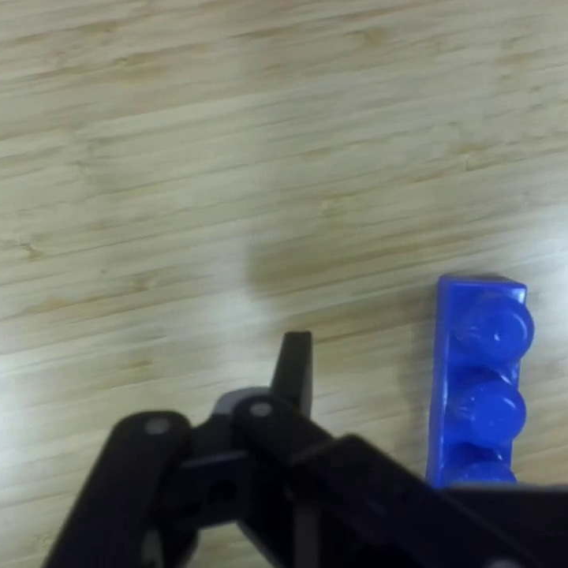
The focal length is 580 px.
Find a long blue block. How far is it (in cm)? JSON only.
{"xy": [475, 378], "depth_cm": 22.5}
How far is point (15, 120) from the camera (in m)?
0.217
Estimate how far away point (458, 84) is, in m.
0.231
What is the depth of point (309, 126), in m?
0.228
